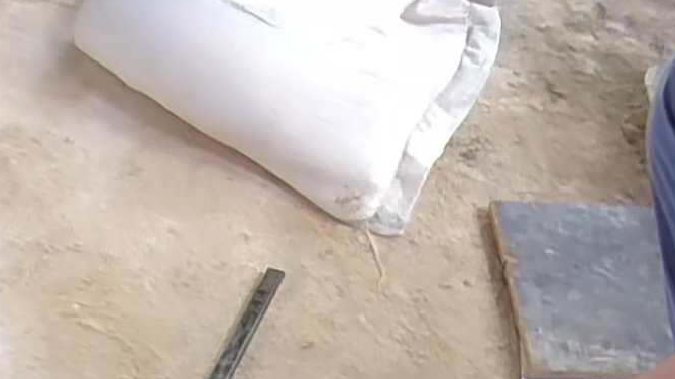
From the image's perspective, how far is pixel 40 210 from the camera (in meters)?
0.876

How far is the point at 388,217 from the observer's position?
0.886 metres

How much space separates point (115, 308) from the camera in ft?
2.526

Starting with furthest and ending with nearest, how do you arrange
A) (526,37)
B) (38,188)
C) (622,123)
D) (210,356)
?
(526,37), (622,123), (38,188), (210,356)

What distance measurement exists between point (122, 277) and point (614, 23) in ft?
3.410

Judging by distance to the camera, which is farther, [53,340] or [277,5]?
[277,5]

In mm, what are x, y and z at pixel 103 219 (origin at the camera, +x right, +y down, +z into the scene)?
(-294, 37, 868)

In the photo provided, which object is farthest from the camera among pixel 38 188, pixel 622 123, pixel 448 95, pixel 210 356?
pixel 622 123

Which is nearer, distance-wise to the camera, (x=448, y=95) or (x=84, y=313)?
(x=84, y=313)

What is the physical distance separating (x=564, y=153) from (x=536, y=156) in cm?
5.0

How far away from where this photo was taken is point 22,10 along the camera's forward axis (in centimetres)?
121.3

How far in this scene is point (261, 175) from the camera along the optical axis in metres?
0.930

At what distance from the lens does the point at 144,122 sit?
99.3cm

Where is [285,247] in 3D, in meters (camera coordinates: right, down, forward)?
(-0.064, 0.069, 0.844)

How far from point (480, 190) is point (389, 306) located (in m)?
0.242

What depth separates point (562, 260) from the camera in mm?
836

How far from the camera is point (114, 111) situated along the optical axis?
3.384 ft

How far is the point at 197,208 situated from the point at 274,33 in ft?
0.861

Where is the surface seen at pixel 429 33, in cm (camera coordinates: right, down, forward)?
(13.9, -23.6, 105.1)

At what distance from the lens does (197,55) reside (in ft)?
3.105

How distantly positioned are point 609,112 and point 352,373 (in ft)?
2.155

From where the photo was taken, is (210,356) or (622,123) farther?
(622,123)

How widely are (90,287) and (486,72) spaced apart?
0.624 metres
